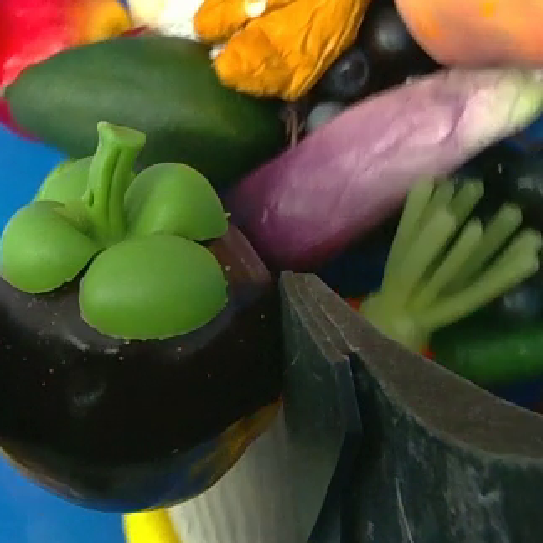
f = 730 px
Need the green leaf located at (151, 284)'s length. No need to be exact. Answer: Roughly 1 inch.
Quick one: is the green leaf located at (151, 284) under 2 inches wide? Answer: Yes.
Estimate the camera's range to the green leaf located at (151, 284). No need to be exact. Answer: Roughly 5 inches.
